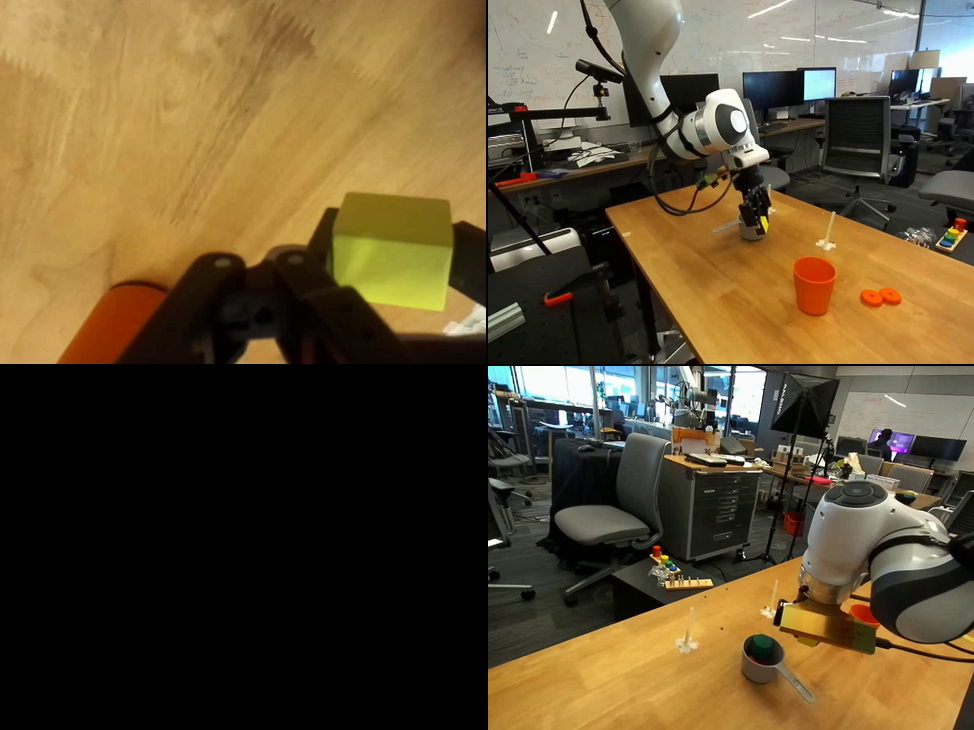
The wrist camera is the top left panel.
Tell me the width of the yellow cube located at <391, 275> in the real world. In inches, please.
1.4 in
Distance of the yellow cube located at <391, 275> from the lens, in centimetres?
13.6 cm
